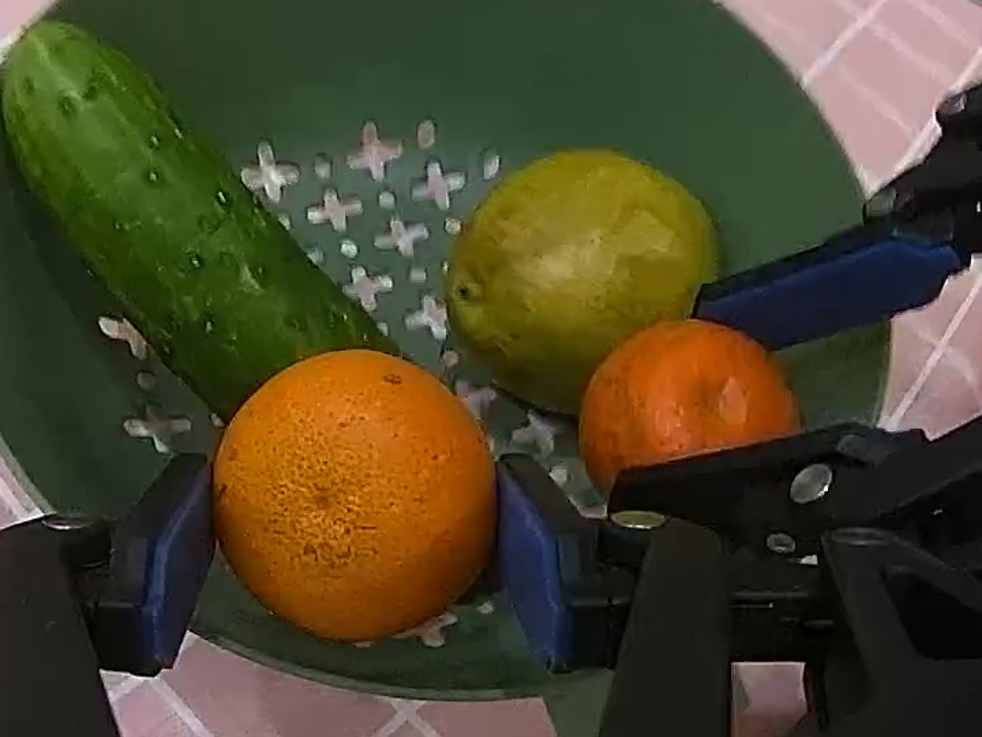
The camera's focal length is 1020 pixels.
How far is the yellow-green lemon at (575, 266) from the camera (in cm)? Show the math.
Physical size ≈ 6.0 cm
Endpoints: (477, 365), (667, 175)
Size in the image = √((667 - 477)² + (365 - 175)²) = 269 px
Depth = focal length × physical size / size in the image = 1020 × 6.0 / 269 = 22.8 cm
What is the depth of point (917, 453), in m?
0.115
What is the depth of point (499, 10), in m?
0.264
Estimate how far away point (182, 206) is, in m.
0.190
